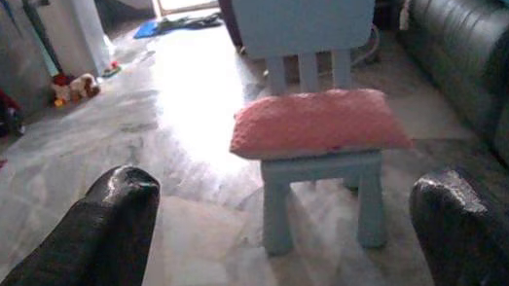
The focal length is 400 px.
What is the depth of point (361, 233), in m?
1.070
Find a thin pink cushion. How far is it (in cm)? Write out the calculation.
Location: (336, 121)
Endpoints: (234, 131), (394, 116)
Apparent size = √((394 − 234)² + (131 − 116)²) = 161 px
True size ≈ 38.3 cm
Distance from the camera = focal length × true size / apparent size = 400 × 38.3 / 161 = 95.2 cm
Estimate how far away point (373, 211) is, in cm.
101.2
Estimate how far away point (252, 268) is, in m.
1.075
